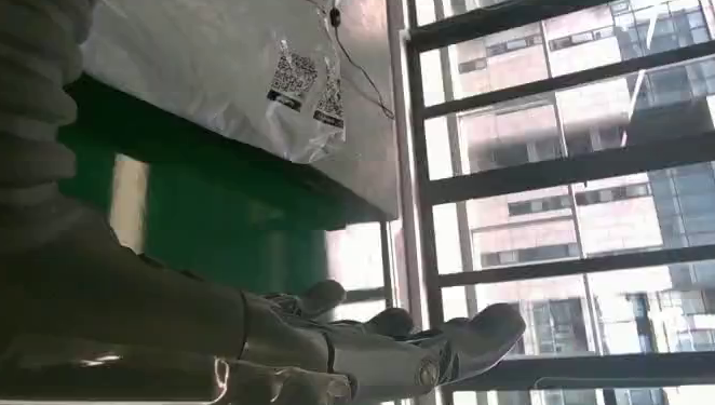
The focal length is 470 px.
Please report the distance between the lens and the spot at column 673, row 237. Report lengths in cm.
248.3 centimeters
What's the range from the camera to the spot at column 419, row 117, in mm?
3319 millimeters
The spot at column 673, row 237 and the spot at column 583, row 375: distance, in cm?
93.2 centimeters
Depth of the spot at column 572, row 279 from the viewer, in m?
2.716 meters
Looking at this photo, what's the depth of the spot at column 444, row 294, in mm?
3019 millimeters
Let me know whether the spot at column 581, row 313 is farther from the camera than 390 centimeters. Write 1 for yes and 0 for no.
0
